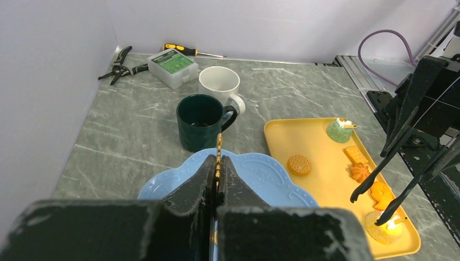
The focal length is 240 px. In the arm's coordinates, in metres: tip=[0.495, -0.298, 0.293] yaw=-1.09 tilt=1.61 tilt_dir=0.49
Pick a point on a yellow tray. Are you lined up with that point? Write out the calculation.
Yellow tray: at (296, 136)
Going straight down, the gripper lands: below the image
Offset right in the image ≈ 0.174 m
Offset up in the image ≈ 0.263 m
Image right, in the arm's axes = (cos(yaw), sin(yaw)) = (cos(-1.09), sin(-1.09)) = (0.462, -0.887)
Image up, in the arm's axes = (-sin(yaw), cos(yaw)) = (0.887, 0.462)
Move = offset right · image right + offset up · image up = 0.174 · (0.462, -0.887) + 0.263 · (0.887, 0.462) = (0.314, -0.033) m
Target = tip + move = (0.495, -0.298) + (0.314, -0.033) = (0.809, -0.331) m
Distance to move = √(0.314² + (-0.033)²) = 0.316 m
Lined up (within 0.02 m)? 0.316 ≥ 0.02, so no
